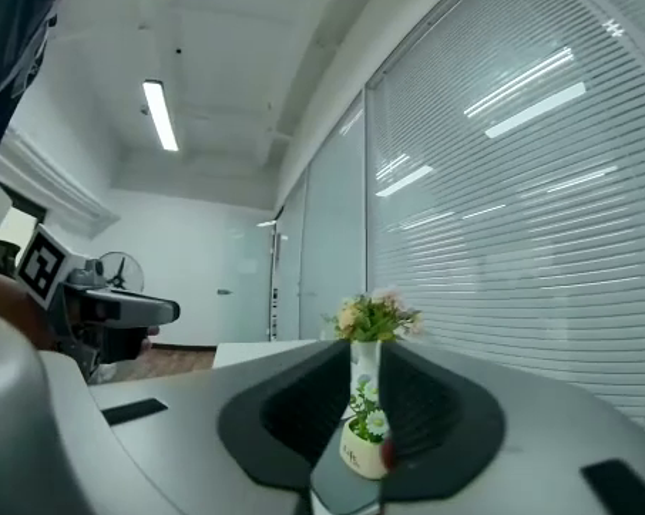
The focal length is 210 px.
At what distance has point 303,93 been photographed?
1.806 m

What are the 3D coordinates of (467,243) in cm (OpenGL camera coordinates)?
(34.7, 2.6, -44.1)

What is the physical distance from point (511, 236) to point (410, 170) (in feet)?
1.382

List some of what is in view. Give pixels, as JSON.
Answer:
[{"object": "pot", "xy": [363, 446]}]

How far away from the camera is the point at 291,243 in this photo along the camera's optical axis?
7.031 ft

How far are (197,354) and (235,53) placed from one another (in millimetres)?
3202

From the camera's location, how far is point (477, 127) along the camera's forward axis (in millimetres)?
398

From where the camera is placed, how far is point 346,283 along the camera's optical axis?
1056mm

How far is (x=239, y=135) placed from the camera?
2389mm

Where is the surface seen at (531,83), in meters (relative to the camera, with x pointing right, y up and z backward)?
(0.448, 0.389, -0.238)

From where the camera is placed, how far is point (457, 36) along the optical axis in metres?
0.411

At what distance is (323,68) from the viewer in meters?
1.529

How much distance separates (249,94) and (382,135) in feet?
5.790

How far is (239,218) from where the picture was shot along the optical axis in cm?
290.7

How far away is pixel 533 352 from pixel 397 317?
0.310 metres

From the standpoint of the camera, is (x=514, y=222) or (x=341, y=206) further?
(x=341, y=206)

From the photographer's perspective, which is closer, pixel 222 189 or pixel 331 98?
pixel 331 98
